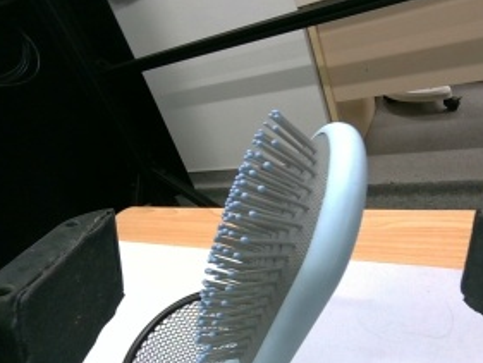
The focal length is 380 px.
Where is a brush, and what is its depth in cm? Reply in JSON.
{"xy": [294, 203], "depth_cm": 11.8}
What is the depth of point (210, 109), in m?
1.569
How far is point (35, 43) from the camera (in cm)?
128.0
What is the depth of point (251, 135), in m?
1.569
